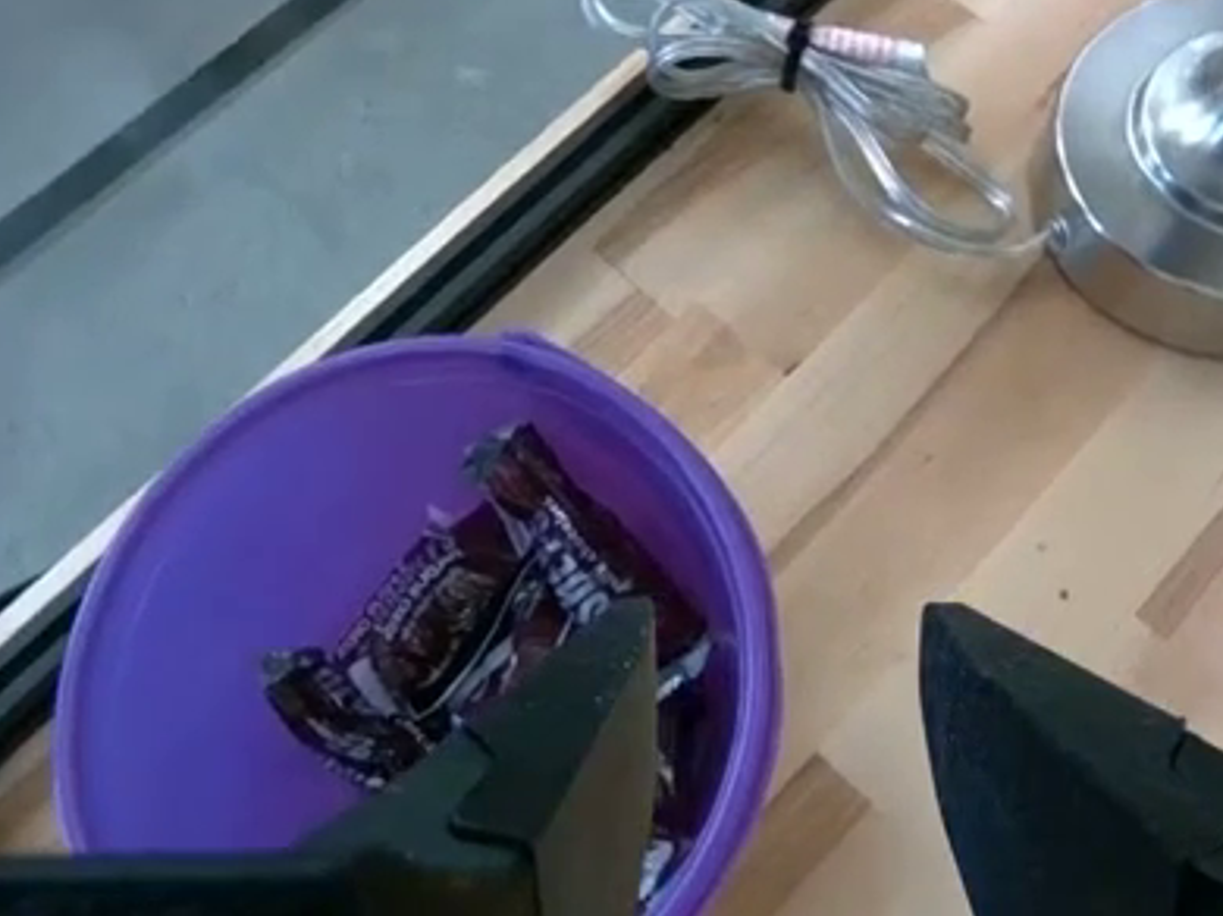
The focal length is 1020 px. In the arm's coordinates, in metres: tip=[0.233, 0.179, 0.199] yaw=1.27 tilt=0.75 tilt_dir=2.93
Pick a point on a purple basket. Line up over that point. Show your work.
Purple basket: at (415, 632)
Going straight down, the gripper lands at: (797, 803)
Gap right in the image ≈ -0.101 m
Gap up in the image ≈ 0.041 m
Image right, in the arm's axes = (cos(yaw), sin(yaw)) = (cos(1.27), sin(1.27)) = (0.296, 0.955)
Image up, in the arm's axes = (-sin(yaw), cos(yaw)) = (-0.955, 0.296)
Move = gap right × image right + gap up × image up = -0.101 × (0.296, 0.955) + 0.041 × (-0.955, 0.296) = (-0.069, -0.084) m
New position = tip + move = (0.233, 0.179) + (-0.069, -0.084) = (0.164, 0.095) m
Length of the move = √((-0.069)² + (-0.084)²) = 0.109 m
Lined up to begin with (within 0.02 m)? 0.109 ≥ 0.02, so no
